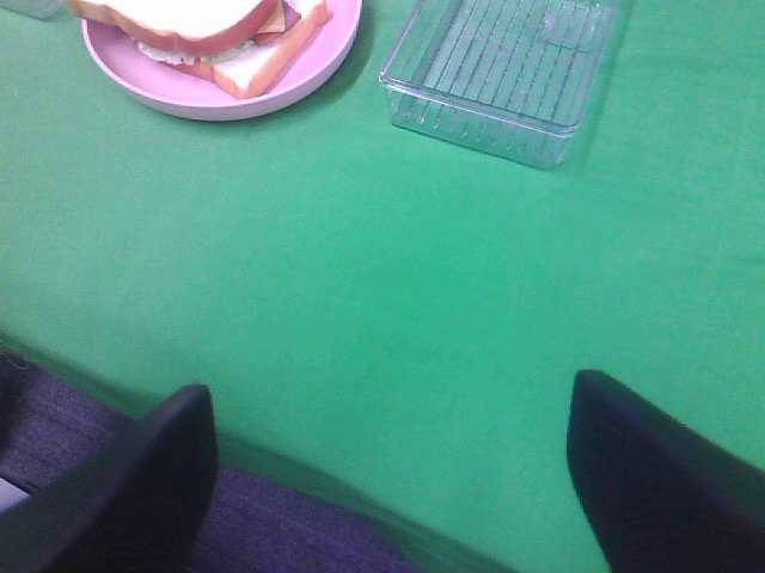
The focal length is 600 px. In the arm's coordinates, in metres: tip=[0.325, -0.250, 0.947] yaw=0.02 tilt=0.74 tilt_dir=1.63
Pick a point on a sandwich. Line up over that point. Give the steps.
Sandwich: pixel (237, 44)
Going straight down, the gripper lands at: (387, 471)
Gap right in the image ≈ -0.102 m
Gap up in the image ≈ 0.285 m
Image right, in the arm's axes = (cos(yaw), sin(yaw)) = (cos(0.02), sin(0.02)) = (1.000, 0.020)
Image up, in the arm's axes = (-sin(yaw), cos(yaw)) = (-0.020, 1.000)
Move = gap right * image right + gap up * image up = -0.102 * (1.000, 0.020) + 0.285 * (-0.020, 1.000) = (-0.108, 0.283) m
Target = tip + move = (0.325, -0.250) + (-0.108, 0.283) = (0.217, 0.033) m
Length of the move = sqrt((-0.108)^2 + 0.283^2) = 0.303 m
Lined up before the move (within 0.02 m)? 0.303 >= 0.02, so no
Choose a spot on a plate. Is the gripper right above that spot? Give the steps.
Plate: pixel (169, 90)
Going straight down, the gripper lands at: (387, 471)
Gap right in the image ≈ -0.156 m
Gap up in the image ≈ 0.264 m
Image right, in the arm's axes = (cos(yaw), sin(yaw)) = (cos(0.02), sin(0.02)) = (1.000, 0.020)
Image up, in the arm's axes = (-sin(yaw), cos(yaw)) = (-0.020, 1.000)
Move = gap right * image right + gap up * image up = -0.156 * (1.000, 0.020) + 0.264 * (-0.020, 1.000) = (-0.161, 0.261) m
Target = tip + move = (0.325, -0.250) + (-0.161, 0.261) = (0.164, 0.011) m
Length of the move = sqrt((-0.161)^2 + 0.261^2) = 0.307 m
Lined up (within 0.02 m)? 0.307 >= 0.02, so no
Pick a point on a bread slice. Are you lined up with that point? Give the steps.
Bread slice: pixel (189, 26)
Going straight down, the gripper lands at: (387, 471)
Gap right in the image ≈ -0.132 m
Gap up in the image ≈ 0.288 m
Image right, in the arm's axes = (cos(yaw), sin(yaw)) = (cos(0.02), sin(0.02)) = (1.000, 0.020)
Image up, in the arm's axes = (-sin(yaw), cos(yaw)) = (-0.020, 1.000)
Move = gap right * image right + gap up * image up = -0.132 * (1.000, 0.020) + 0.288 * (-0.020, 1.000) = (-0.138, 0.285) m
Target = tip + move = (0.325, -0.250) + (-0.138, 0.285) = (0.187, 0.035) m
Length of the move = sqrt((-0.138)^2 + 0.285^2) = 0.317 m
Lined up (within 0.02 m)? 0.317 >= 0.02, so no
